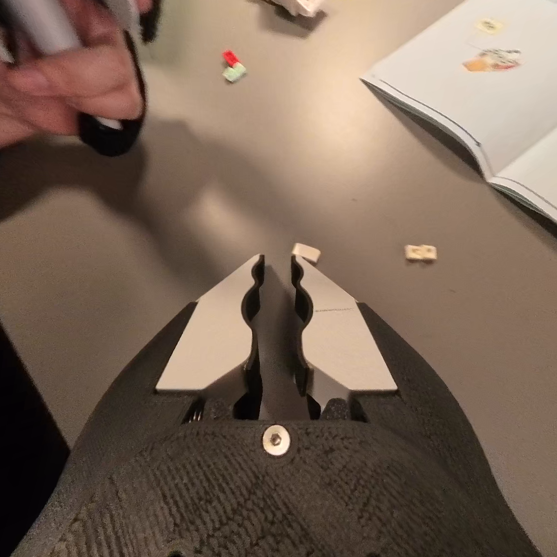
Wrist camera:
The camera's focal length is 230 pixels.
The surface at (336, 153): more than 320 mm from the lens or not? Answer yes or no.
Answer:
no
Estimate the camera's range to the surface at (227, 61). In millimeters, please.
Answer:
198 mm
What's the length of the vector from the surface at (198, 118) to the surface at (494, 184), in millimeters?
Answer:
223 mm
Say the depth of the surface at (77, 211). In millimeters, please.
Answer:
181 mm
Please tell me the depth of the surface at (198, 118) as seen from the camera. In millimeters, please.
Answer:
192 mm
What is the depth value of the surface at (494, 184), in millimeters?
Answer:
155 mm
Depth of the surface at (340, 105) from the viewer, in millimeters?
Answer:
183 mm
please estimate depth for the surface at (301, 160)
In millimeters, please.
Answer:
175 mm
